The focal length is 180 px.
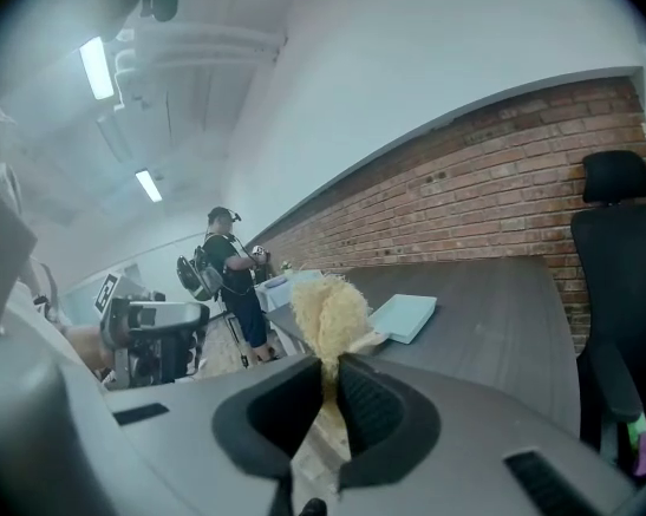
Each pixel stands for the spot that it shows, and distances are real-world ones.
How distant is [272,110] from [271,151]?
1.303 ft

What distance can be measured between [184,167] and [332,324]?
12.542ft

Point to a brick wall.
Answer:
(508, 193)

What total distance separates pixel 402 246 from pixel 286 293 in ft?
3.53

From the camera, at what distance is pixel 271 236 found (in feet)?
8.66

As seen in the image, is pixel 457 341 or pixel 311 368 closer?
pixel 311 368

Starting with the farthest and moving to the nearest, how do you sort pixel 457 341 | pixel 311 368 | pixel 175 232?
pixel 175 232, pixel 457 341, pixel 311 368

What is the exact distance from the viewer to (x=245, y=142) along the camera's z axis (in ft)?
6.65

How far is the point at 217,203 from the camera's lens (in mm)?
3813

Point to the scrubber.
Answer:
(332, 304)

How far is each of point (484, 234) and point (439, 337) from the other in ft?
2.03

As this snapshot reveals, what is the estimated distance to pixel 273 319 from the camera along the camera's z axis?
2.864 feet

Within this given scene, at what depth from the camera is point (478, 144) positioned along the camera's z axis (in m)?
0.55

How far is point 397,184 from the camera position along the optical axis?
0.93 m

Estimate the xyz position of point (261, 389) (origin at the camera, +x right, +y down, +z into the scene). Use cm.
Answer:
(-2.6, 5.4, 6.1)

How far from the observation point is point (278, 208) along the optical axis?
1863 millimetres

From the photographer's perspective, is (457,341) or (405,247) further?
(405,247)

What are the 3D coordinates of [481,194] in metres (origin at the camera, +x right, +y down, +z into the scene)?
(0.706, -0.297, 0.616)

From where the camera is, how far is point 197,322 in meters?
0.17
